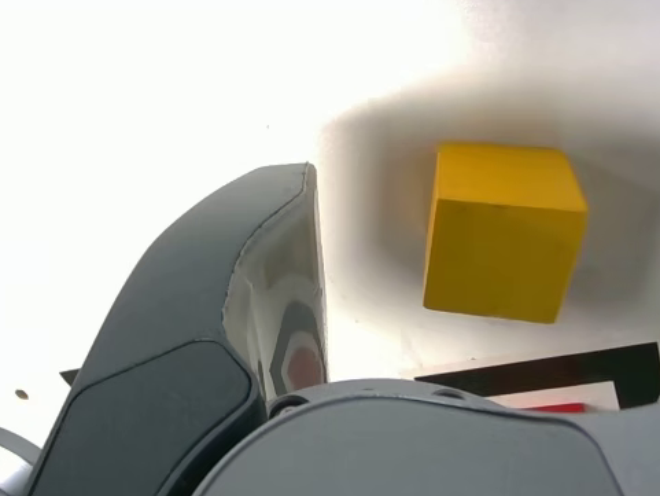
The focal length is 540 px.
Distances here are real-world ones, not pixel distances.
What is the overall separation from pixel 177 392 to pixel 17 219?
0.686 feet

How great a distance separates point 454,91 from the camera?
0.170 m

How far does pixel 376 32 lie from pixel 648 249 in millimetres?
121

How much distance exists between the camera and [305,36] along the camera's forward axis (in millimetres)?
168

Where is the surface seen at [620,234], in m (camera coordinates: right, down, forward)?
(0.101, -0.005, 0.189)

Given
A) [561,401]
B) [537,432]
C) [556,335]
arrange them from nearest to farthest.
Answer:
[537,432] < [556,335] < [561,401]

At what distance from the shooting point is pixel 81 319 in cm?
26.6

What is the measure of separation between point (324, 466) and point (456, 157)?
0.131 metres

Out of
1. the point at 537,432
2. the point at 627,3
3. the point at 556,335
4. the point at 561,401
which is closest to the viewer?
the point at 537,432

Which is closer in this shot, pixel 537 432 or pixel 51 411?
pixel 537 432

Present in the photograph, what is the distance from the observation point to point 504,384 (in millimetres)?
239

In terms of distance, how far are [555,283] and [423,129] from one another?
64mm

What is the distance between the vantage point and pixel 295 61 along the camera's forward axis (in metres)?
0.174

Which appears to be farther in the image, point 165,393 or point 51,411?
point 51,411

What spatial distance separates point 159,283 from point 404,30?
0.117 metres

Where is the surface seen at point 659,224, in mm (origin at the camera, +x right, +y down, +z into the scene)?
(112, -8, 185)

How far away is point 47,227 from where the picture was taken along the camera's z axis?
0.773ft

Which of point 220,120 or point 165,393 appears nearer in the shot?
point 165,393

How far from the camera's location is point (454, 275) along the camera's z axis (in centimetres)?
16.2

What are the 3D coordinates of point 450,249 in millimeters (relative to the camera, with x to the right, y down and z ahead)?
(35, 0, 157)

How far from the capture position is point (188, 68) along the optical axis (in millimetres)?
181

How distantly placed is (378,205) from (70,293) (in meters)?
0.160

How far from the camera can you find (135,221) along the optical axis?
0.224 m
